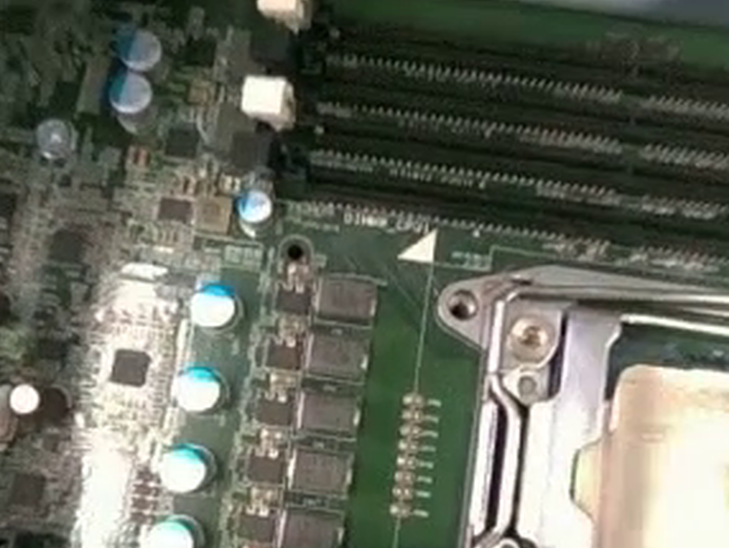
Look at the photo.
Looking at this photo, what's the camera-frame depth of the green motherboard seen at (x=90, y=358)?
Roughly 0.187m
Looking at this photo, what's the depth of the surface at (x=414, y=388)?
Roughly 0.186m
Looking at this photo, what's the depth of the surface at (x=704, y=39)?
Roughly 0.199m
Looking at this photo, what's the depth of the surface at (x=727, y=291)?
Roughly 0.189m
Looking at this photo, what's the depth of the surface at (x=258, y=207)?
Roughly 0.184m
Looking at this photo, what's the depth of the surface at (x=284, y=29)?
Roughly 0.180m
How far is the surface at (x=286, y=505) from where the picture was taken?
Roughly 0.180m
